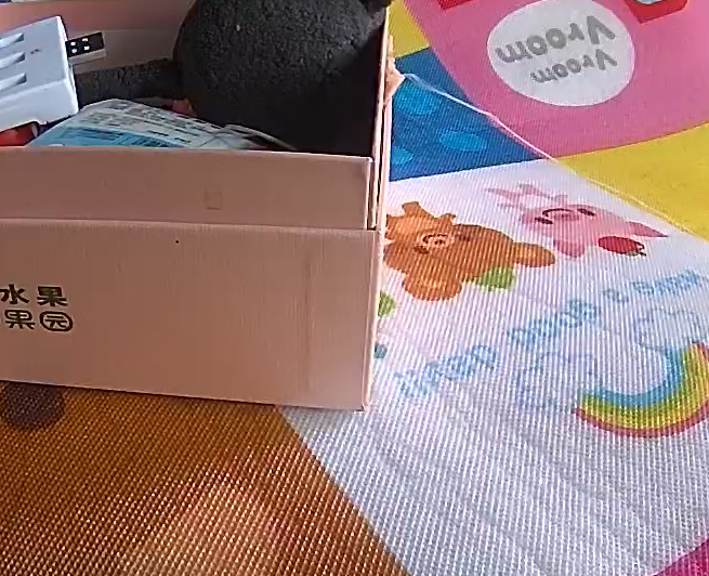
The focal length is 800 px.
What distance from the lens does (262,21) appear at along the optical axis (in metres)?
0.265

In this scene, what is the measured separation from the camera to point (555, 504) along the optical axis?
180 mm

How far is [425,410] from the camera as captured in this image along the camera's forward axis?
0.679 feet

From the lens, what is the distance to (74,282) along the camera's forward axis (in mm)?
188

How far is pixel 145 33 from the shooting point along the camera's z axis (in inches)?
12.61

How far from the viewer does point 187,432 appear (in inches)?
7.70

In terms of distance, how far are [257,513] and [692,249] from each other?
20.2 cm

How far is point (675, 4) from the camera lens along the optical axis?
449mm

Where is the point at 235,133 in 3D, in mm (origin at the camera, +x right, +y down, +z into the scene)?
(-38, -51, 259)

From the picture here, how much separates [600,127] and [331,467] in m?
0.293

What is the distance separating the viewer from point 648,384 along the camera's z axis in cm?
21.8

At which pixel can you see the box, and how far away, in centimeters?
[65, 275], 18.7 centimeters

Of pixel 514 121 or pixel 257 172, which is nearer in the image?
pixel 257 172

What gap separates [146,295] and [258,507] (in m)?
0.057

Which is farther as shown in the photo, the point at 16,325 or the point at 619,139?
the point at 619,139

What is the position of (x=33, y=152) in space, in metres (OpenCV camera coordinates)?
(-0.073, -0.033, 0.173)

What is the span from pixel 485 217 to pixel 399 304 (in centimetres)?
7.5

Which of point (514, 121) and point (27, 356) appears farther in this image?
point (514, 121)
